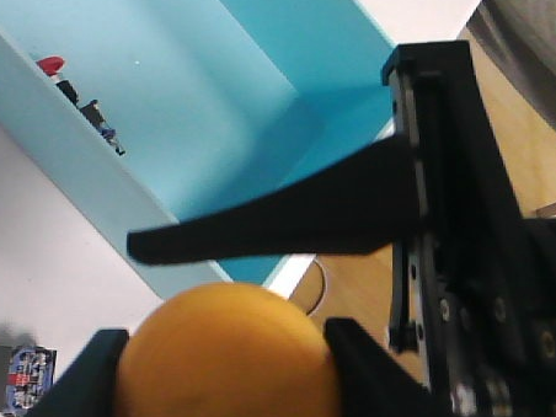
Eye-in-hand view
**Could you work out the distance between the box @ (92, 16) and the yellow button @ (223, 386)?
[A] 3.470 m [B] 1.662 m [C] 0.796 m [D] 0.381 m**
[D]

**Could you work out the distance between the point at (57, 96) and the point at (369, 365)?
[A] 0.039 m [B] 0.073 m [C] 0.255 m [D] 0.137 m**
[C]

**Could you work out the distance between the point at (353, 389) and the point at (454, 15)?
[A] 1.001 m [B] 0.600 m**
[B]

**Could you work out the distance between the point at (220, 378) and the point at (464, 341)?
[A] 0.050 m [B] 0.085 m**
[B]

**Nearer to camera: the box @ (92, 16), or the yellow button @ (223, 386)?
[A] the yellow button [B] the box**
[A]

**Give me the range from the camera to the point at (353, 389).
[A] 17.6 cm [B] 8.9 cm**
[B]

